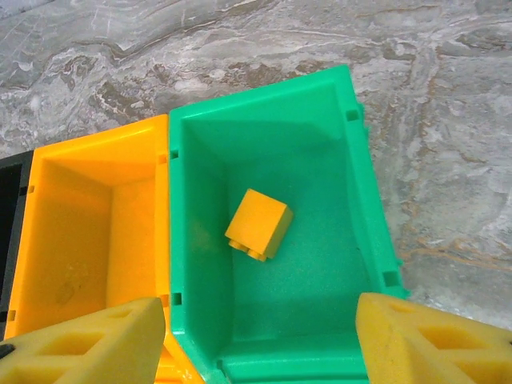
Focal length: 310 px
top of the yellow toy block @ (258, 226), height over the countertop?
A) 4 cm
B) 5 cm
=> A)
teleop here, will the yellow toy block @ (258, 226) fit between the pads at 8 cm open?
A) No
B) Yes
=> B)
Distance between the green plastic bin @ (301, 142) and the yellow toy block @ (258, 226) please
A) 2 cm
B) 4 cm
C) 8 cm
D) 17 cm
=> C)
